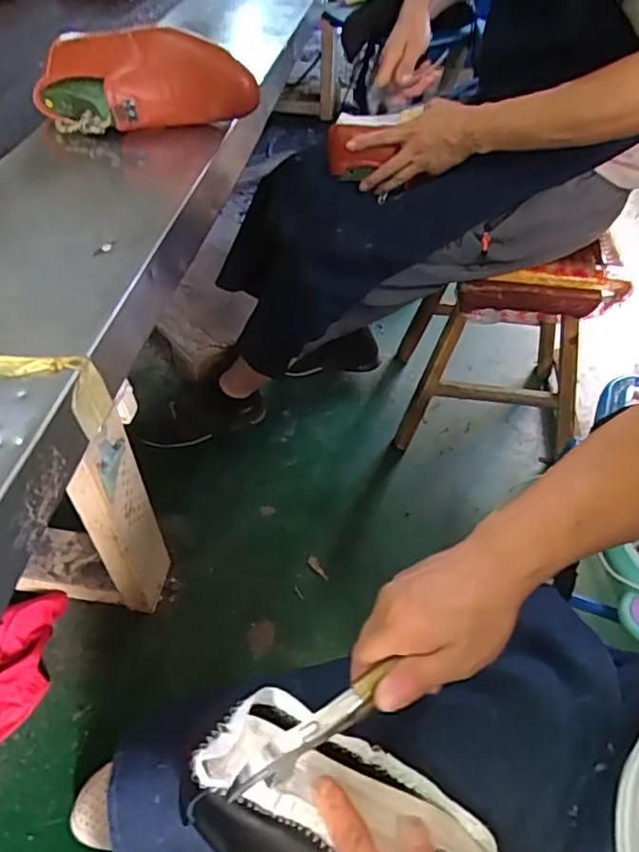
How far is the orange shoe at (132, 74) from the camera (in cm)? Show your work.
Edge pixels: (32, 96), (254, 76)
Physical span across the line of sight ≈ 24.9 cm
Span in the image = √((254 - 32)² + (96 - 76)²) = 223 px
Focal length ≈ 610 px
Distance from the camera = focal length × physical span / span in the image = 610 × 24.9 / 223 = 68.1 cm
